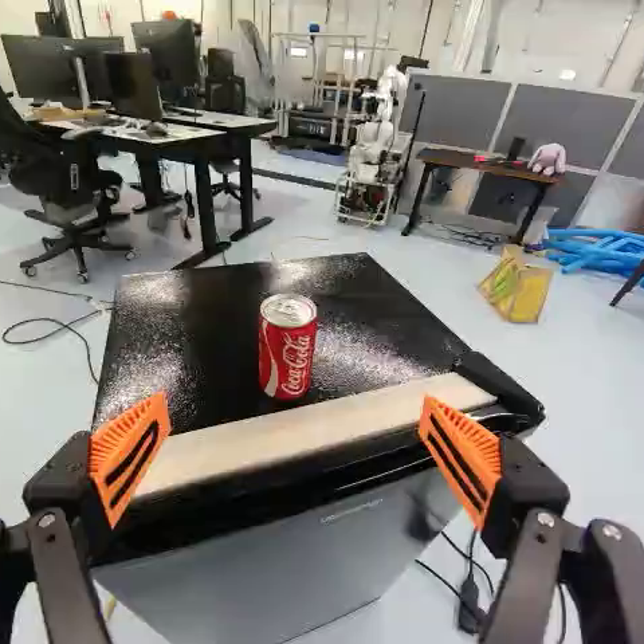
Starting at the middle of the photo, does the path to the yellow bag at [514, 287] head away from or towards the right border?
=> Towards
If I flick the yellow bag at [514, 287] sideways toward whichever left-or-right border of the image is closest, does it go right or left?
=> Right
